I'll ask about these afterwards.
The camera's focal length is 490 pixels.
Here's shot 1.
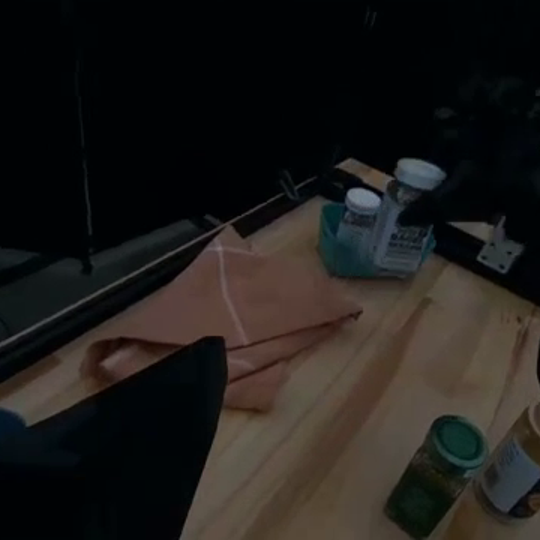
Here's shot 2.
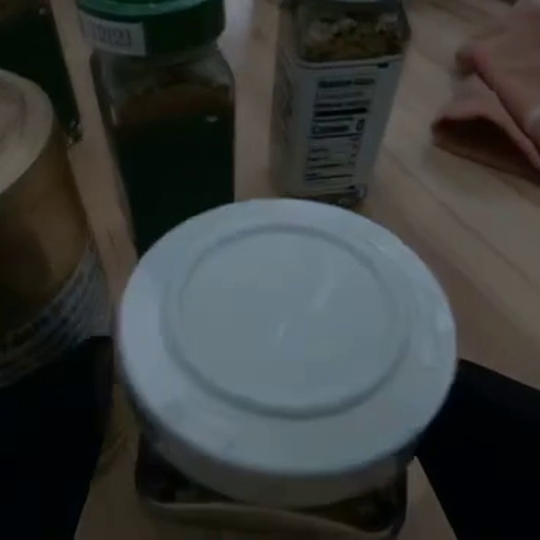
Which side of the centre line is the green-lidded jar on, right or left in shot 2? Left
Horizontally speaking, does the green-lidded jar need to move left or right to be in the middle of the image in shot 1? Left
